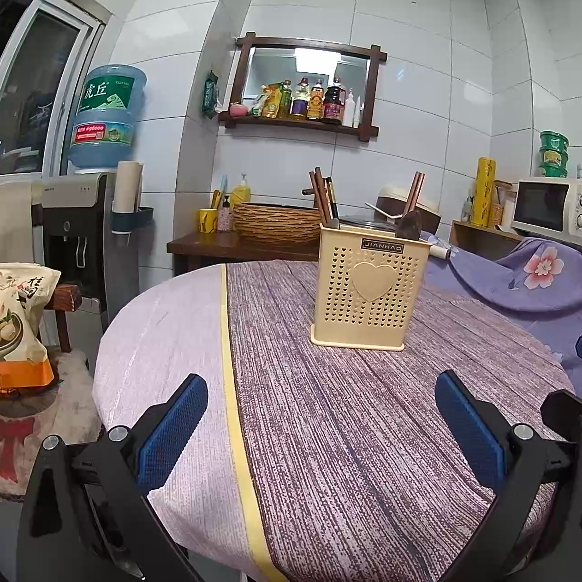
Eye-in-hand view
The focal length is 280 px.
Query: Which is further into the scene, the microwave at pixel <551, 208> or the blue bottle at pixel <121, 100>?
Result: The microwave.
Query: Could you tell me the width of the cream perforated utensil holder at pixel <369, 272>? Round it. Don't use digits.
Result: Five inches.
Query: Estimate how far the floral purple sheet at pixel <556, 293> lies from the cream perforated utensil holder at pixel <369, 272> in the physical scene. Round it. Don't use digits.
Result: Twenty-eight inches.
Query: What distance separates the microwave at pixel <551, 208> from the wicker basket at pixel <264, 222>? Round it. Don't use digits.
Result: Forty-three inches.
Query: Can you tell me whether the cream perforated utensil holder at pixel <369, 272> or the wicker basket at pixel <264, 222> is closer to the camera?
Result: The cream perforated utensil holder.
